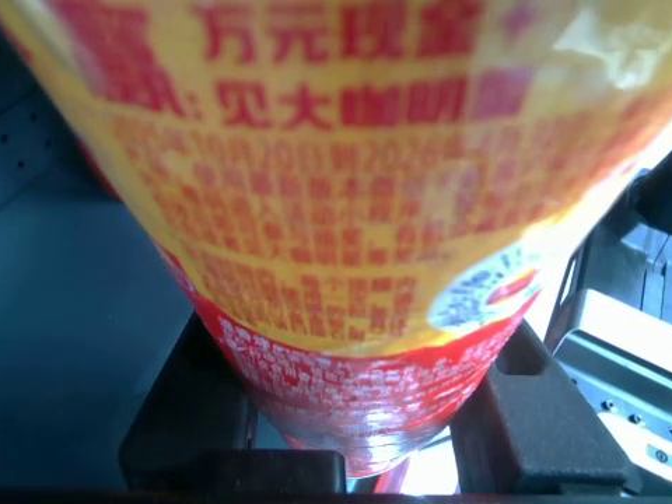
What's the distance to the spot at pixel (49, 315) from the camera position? 0.269 m.
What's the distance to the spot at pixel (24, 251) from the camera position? 0.283 m.
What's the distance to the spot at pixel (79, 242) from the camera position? 0.294 m.
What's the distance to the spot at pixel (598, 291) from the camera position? 0.407 m.
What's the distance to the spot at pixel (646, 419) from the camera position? 0.366 m.
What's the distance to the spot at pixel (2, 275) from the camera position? 0.273 m.
